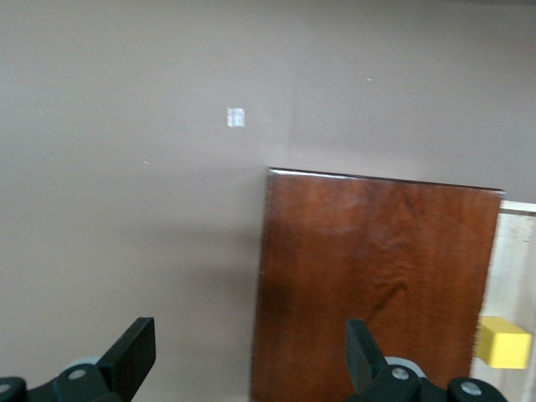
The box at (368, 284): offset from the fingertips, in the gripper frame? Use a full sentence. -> The gripper should go 4.7in to the right, 1.7in down and 7.5in forward.
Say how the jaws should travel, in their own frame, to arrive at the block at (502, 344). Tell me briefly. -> Move 12.4in to the right, 5.7in down and 9.7in forward.
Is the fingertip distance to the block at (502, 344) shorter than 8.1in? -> No
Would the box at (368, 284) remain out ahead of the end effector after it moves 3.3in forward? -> Yes
